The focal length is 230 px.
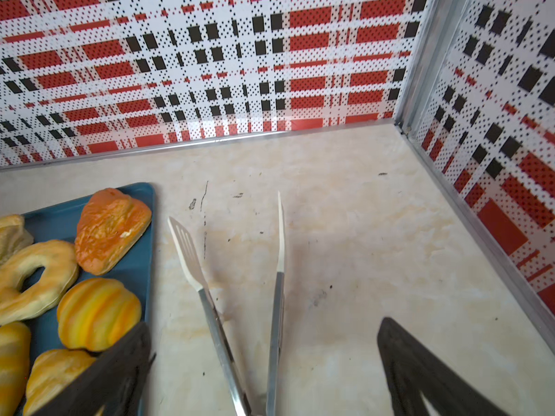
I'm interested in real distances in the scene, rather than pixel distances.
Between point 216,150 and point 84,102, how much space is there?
286 millimetres

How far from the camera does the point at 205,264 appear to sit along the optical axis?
304mm

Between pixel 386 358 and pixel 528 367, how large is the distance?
242 mm

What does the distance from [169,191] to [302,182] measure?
0.752 feet

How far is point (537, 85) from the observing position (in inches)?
11.03

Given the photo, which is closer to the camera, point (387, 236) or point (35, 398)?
point (35, 398)

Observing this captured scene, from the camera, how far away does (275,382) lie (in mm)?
202

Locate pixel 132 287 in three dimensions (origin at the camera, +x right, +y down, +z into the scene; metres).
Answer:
(-0.183, 0.094, 0.282)

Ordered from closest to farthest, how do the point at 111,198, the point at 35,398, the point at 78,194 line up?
the point at 35,398
the point at 111,198
the point at 78,194

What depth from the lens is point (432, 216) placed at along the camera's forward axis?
328 millimetres

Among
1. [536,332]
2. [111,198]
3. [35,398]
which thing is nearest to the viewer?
[35,398]

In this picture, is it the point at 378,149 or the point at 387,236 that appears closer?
the point at 387,236

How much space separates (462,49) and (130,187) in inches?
22.47

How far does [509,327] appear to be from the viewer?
246 mm

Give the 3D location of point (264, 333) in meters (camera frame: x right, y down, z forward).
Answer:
(-0.015, 0.125, 0.252)

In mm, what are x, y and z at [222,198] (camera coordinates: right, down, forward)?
(-91, -15, 375)

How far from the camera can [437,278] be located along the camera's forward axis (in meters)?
0.278

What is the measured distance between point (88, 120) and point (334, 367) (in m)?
0.613

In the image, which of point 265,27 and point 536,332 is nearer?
point 536,332

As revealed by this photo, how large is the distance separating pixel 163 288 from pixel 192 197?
146 mm

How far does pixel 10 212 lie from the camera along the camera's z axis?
387 millimetres

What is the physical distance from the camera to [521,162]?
1.007ft

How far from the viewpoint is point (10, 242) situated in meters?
0.296
